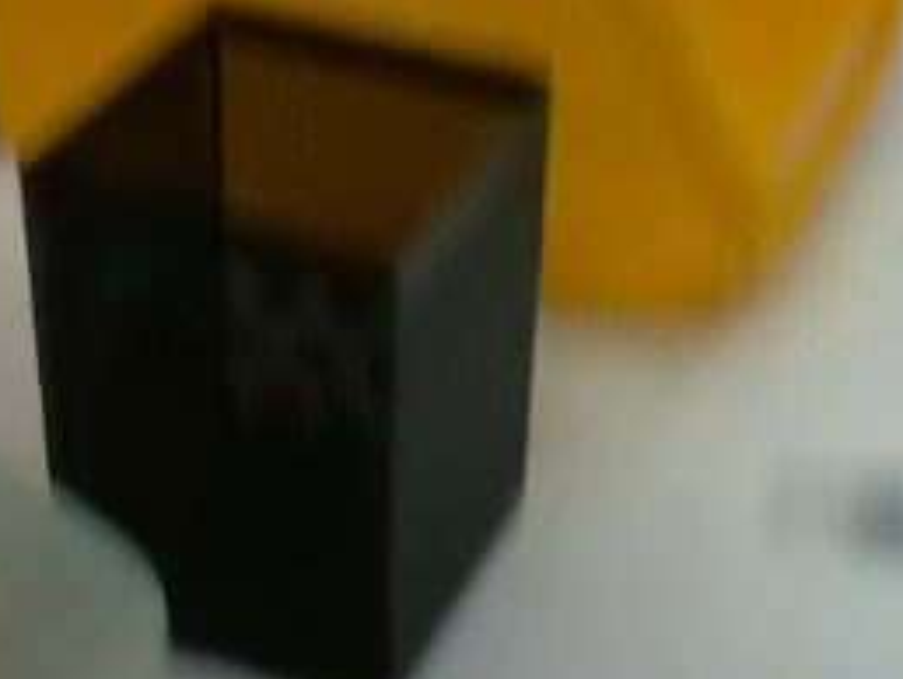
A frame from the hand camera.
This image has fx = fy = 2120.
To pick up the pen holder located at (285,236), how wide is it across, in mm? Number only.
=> 96
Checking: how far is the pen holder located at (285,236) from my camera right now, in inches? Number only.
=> 13.5
